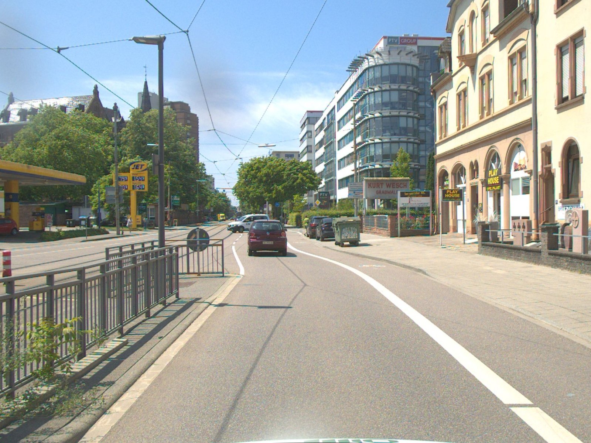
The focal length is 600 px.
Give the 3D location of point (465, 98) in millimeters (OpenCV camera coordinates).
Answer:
(9519, -6589, 33025)

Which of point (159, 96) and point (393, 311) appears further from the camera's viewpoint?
point (159, 96)

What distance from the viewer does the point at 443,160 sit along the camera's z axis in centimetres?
3722

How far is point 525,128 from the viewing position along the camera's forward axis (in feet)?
80.3

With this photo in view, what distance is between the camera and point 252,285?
42.9ft

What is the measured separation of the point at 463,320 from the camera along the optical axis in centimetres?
888

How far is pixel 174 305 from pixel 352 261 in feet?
37.1

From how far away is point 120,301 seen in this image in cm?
774

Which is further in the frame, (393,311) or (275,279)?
(275,279)

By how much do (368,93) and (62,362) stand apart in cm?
7323

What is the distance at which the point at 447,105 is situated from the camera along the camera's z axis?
118ft

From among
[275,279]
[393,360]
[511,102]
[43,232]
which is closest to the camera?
[393,360]

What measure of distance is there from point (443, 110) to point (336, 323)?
31005 millimetres

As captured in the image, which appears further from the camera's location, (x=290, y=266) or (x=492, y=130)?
(x=492, y=130)

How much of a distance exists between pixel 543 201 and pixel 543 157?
5.50 feet

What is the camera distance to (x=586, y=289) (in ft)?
37.0

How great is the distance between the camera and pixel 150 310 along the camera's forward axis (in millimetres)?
9203

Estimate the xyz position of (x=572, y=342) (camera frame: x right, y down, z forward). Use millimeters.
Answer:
(3376, 1409, 7144)

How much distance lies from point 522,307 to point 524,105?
16.7 meters

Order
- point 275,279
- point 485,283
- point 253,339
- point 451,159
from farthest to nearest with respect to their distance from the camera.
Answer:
point 451,159, point 275,279, point 485,283, point 253,339

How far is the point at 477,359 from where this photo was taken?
6.41 meters

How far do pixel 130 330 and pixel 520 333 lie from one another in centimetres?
512

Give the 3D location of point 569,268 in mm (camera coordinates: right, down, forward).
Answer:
(6790, 1124, 14551)
